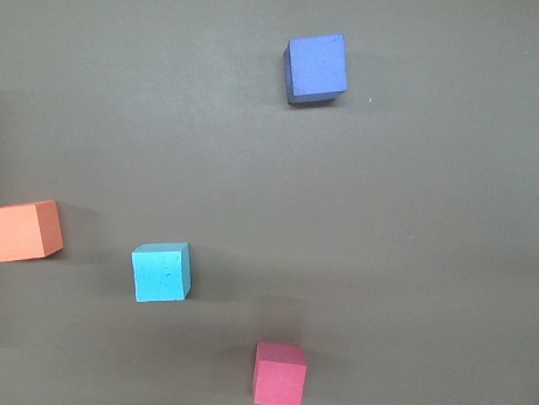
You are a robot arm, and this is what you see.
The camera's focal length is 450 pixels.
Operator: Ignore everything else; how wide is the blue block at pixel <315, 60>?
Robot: About 0.064 metres across.
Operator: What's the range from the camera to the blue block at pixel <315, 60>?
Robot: Approximately 0.485 metres.
